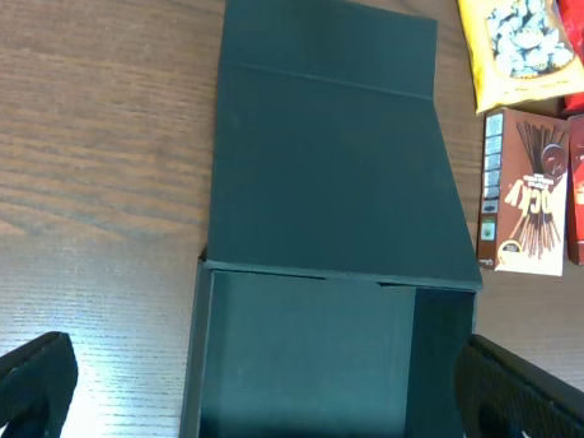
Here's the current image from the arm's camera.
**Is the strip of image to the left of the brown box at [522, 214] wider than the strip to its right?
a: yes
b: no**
a

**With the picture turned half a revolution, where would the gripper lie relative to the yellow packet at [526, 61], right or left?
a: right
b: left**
a

